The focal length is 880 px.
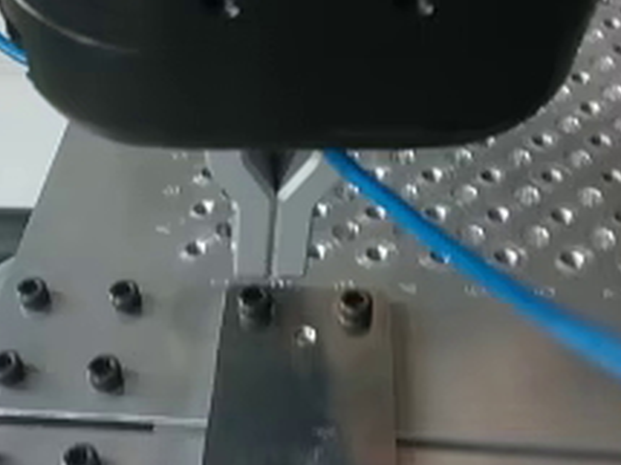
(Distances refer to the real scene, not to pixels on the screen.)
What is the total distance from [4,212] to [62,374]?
0.385 ft

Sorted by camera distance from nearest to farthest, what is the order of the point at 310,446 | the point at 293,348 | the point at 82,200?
the point at 310,446 < the point at 293,348 < the point at 82,200

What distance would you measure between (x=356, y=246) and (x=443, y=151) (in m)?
0.059

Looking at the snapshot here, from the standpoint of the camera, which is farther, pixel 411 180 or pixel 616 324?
pixel 411 180

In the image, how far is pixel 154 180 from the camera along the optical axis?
0.320 m

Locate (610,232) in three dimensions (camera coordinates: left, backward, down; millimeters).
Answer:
(-96, -299, 0)

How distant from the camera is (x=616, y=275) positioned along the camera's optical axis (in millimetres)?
285

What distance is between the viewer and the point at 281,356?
0.839 ft

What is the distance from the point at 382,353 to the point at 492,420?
34 mm

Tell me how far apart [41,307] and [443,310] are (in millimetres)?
126

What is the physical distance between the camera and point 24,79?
1.568 m

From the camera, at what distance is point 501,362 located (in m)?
0.260

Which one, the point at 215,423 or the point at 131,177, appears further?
the point at 131,177

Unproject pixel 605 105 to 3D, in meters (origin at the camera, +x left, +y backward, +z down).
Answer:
(-0.111, -0.349, -0.048)

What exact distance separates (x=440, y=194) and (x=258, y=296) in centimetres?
8.2

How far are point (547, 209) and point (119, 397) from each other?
15.6 centimetres

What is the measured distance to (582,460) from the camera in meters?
0.237

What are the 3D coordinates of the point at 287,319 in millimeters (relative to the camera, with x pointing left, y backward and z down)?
(7, -266, 26)

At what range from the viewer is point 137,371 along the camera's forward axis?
10.11 inches

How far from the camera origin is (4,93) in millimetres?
1533

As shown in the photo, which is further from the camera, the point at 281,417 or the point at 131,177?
the point at 131,177

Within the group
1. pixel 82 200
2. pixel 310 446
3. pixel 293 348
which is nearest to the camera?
pixel 310 446

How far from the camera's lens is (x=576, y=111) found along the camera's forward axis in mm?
346
